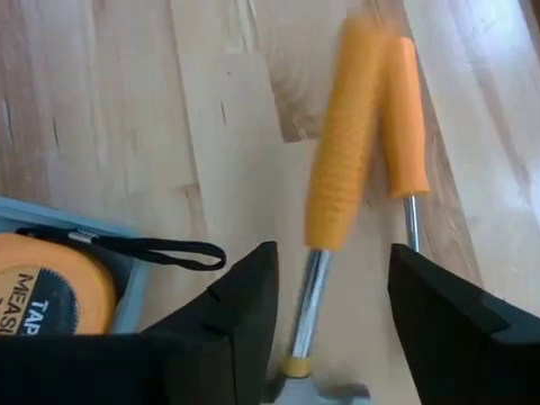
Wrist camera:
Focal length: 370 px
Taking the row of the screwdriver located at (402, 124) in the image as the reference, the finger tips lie below it.
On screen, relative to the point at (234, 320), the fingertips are higher.
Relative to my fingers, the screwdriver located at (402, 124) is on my right.
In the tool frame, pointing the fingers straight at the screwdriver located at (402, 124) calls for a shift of 4 centimetres to the right and 3 centimetres up.
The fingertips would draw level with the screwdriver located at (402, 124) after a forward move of 10 centimetres.
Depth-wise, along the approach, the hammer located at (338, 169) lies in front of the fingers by 6 centimetres.
